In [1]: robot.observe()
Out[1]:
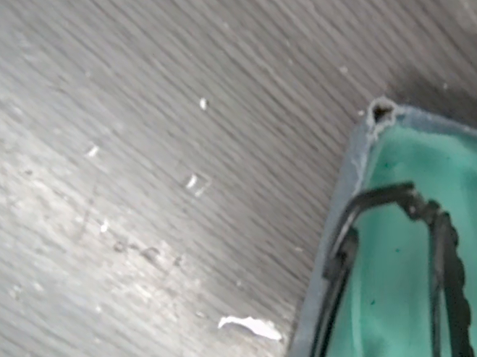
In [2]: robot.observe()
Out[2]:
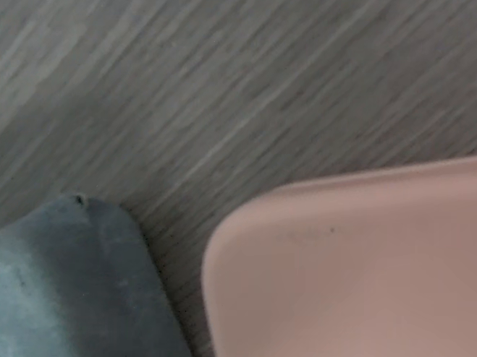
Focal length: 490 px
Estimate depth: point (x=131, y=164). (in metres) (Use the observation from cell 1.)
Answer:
0.120
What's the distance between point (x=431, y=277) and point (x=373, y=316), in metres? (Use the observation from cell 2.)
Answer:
0.012
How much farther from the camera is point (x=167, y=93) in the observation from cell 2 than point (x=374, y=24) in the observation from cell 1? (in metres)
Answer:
0.023
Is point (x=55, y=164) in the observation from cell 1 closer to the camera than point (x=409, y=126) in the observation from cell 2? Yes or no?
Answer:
No
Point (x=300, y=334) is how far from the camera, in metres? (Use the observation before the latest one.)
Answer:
0.122
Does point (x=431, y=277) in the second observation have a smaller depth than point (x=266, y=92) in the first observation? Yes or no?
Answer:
Yes
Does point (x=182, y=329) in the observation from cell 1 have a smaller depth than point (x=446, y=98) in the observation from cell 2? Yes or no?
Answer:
No
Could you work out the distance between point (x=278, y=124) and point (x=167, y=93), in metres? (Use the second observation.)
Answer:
0.029
